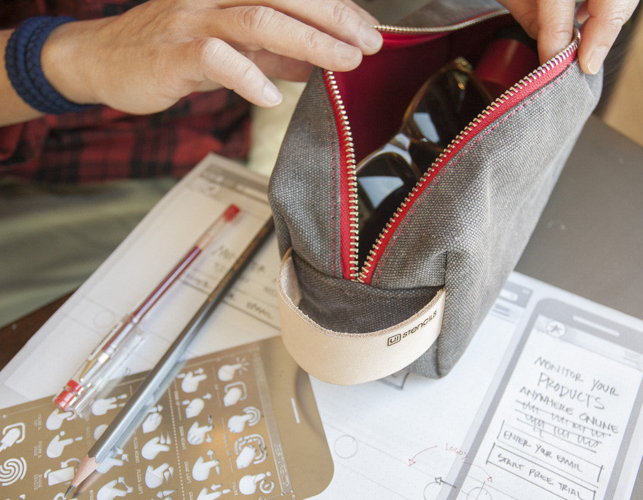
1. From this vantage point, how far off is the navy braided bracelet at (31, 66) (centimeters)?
about 39.1 centimetres
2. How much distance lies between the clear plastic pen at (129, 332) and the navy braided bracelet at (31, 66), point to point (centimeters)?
about 15.9 centimetres
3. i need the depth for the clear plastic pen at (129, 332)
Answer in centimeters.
about 35.3 centimetres
